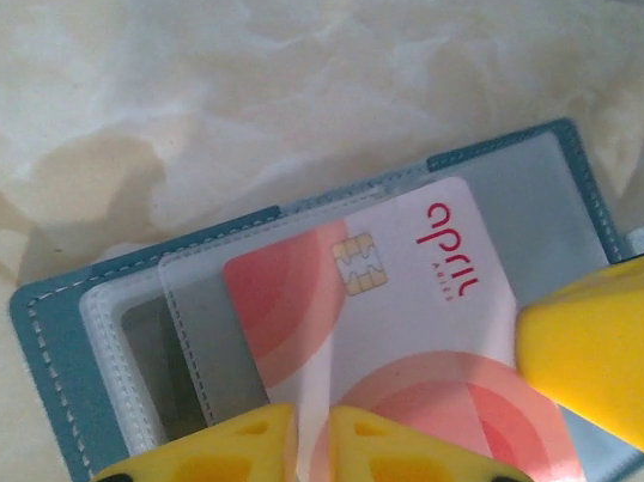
the coral card @ (411,313) distance from the card holder @ (58,361):
0.07 metres
lens-to-card holder @ (58,361) distance:
0.08 metres
depth to the point at (589,176):
0.15 metres
camera-to-coral card @ (411,313) distance:
0.10 metres
